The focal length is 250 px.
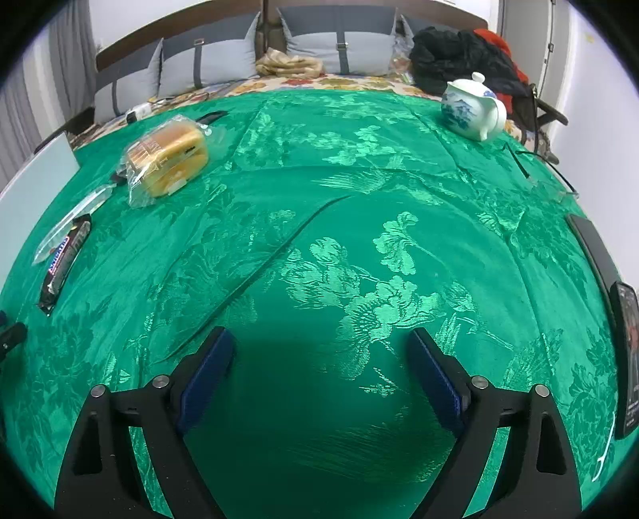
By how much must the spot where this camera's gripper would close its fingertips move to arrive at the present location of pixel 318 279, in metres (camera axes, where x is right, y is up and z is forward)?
(0.000, 0.029, 0.006)

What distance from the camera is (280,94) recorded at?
0.390 meters

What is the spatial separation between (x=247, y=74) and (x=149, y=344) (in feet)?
4.010

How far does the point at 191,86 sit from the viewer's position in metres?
0.843

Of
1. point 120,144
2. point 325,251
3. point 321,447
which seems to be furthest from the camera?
point 120,144

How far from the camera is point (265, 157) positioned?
220mm

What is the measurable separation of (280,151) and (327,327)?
185mm

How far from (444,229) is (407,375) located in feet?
0.353

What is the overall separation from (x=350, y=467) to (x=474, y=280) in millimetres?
126

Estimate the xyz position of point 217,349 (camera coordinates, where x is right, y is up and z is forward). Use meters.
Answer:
(-0.041, -0.035, 0.093)

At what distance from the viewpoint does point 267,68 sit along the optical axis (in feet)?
2.766

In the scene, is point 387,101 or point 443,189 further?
point 387,101

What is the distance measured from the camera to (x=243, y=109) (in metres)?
0.338

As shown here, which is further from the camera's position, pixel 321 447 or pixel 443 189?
pixel 443 189

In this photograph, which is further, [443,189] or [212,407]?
[443,189]

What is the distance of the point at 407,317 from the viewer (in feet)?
0.396

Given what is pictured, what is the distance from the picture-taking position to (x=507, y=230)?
0.159 meters

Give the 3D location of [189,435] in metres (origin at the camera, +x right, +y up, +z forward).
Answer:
(-0.059, -0.080, 0.084)

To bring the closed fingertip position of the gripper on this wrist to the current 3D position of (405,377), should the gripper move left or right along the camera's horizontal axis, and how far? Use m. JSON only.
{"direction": "right", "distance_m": 0.041}

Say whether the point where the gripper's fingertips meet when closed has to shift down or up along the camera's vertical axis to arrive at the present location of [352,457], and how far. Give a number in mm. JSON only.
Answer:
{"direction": "down", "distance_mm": 45}

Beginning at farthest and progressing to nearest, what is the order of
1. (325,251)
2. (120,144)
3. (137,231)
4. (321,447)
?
(120,144)
(137,231)
(325,251)
(321,447)

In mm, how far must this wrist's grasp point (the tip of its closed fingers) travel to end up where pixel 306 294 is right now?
22

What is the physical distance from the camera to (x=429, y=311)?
4.79 inches

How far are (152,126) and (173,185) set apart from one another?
32.9 centimetres

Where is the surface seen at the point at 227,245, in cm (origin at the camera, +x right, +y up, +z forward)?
(-5.7, 1.3, 15.1)

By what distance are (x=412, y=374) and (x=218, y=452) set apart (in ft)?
0.320

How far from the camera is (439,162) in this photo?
219 millimetres
